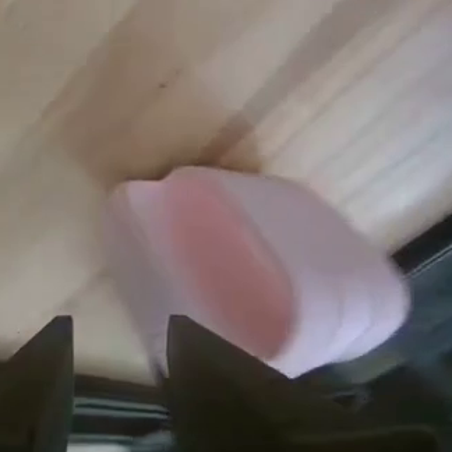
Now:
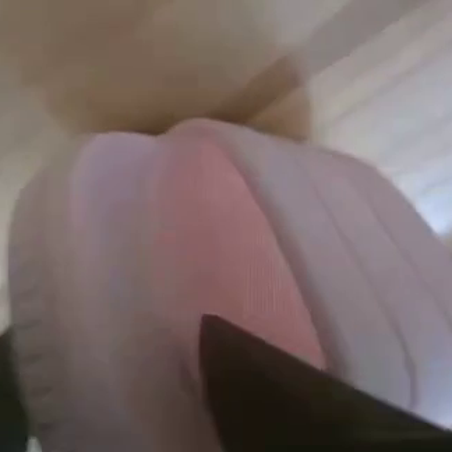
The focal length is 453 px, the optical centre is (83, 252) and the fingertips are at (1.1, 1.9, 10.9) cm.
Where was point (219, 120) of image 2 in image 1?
[201, 161]
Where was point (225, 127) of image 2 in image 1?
[205, 166]
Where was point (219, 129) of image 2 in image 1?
[201, 168]
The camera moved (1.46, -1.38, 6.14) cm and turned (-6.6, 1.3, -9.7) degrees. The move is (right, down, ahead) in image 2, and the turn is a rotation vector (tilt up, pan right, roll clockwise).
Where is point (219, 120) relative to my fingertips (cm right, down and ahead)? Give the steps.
In image 1: (201, 161)
Lens distortion: small
With the camera's turn undone = (201, 161) rotated by (6.6, -1.3, 9.7) degrees = (212, 127)
Shift in x = 212 - 219 = -7 px, too small to triangulate
Depth ~ 13.6 cm
Right of the camera = (x - centre x) * depth / focal length = (219 - 83) * 13.6 / 453 = 4.1 cm
Down from the camera = (y - centre y) * depth / focal length = (120 - 252) * 13.6 / 453 = -4.0 cm
From the fingertips = (right, down, depth) - fingertips = (4.1, -4.0, 13.6) - (1.1, 1.9, 10.9) = (3.0, -5.9, 2.7) cm
Between the fingers? no
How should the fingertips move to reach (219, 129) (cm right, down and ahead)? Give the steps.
In image 1: (201, 168)
Lens distortion: small
With the camera's turn undone = (201, 168) rotated by (6.6, -1.3, 9.7) degrees = (210, 134)
Shift in x = 210 - 219 = -9 px, too small to triangulate
Depth ~ 12.1 cm
Right of the camera = (x - centre x) * depth / focal length = (219 - 83) * 12.1 / 453 = 3.6 cm
Down from the camera = (y - centre y) * depth / focal length = (129 - 252) * 12.1 / 453 = -3.3 cm
From the fingertips = (right, down, depth) - fingertips = (3.6, -3.3, 12.1) - (1.1, 1.9, 10.9) = (2.5, -5.2, 1.2) cm
Between the fingers? no
